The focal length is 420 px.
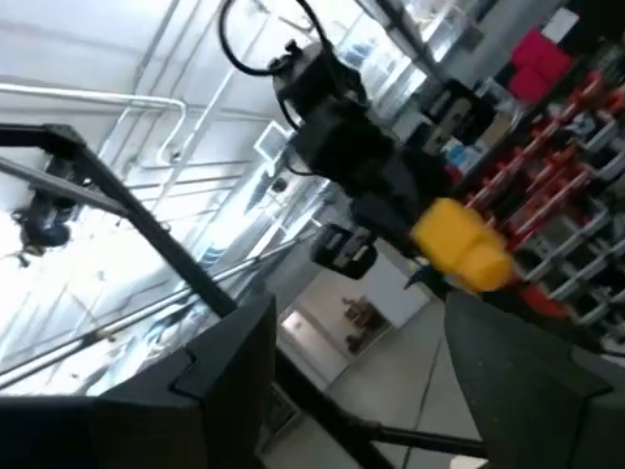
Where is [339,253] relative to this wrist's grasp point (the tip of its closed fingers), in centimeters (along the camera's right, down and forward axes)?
(1.1, -0.3, 25.2)

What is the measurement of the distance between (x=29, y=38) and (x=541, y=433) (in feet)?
8.905

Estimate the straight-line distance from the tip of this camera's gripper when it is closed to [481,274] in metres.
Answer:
0.181

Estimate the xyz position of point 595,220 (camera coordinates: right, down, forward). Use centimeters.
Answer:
(130.6, -6.2, 190.3)

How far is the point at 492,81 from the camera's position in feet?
14.282

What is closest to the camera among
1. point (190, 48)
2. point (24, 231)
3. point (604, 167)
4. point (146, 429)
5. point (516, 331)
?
point (146, 429)

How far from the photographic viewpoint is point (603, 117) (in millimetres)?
1822

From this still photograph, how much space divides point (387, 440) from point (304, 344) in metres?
5.050

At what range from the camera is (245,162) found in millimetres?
4620

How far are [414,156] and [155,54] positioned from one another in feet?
9.647

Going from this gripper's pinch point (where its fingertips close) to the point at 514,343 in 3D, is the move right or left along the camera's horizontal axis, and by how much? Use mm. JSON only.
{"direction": "right", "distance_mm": 24}

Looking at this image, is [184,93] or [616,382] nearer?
[616,382]

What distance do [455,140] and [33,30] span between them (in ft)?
8.229

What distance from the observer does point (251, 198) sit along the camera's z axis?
182.78 inches

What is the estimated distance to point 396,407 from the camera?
13.614ft

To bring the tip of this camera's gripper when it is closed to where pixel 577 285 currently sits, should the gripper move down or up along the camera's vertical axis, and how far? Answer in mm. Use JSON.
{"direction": "down", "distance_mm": 232}

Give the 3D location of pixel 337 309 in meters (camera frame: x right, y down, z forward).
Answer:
(0.344, 1.014, 5.676)

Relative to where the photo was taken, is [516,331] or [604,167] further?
[604,167]

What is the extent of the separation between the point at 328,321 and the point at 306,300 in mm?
412

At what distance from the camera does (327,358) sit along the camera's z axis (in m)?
5.590

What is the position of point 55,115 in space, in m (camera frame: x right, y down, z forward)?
(-1.515, -0.701, 2.476)

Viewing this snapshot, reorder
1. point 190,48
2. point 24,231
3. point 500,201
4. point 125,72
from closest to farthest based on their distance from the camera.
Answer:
point 500,201, point 24,231, point 125,72, point 190,48

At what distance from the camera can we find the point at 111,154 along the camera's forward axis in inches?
120.17

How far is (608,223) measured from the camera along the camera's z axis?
75.48 inches

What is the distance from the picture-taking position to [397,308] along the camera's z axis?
18.199 ft

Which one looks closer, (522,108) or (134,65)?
(522,108)

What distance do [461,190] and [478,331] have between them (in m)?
2.296
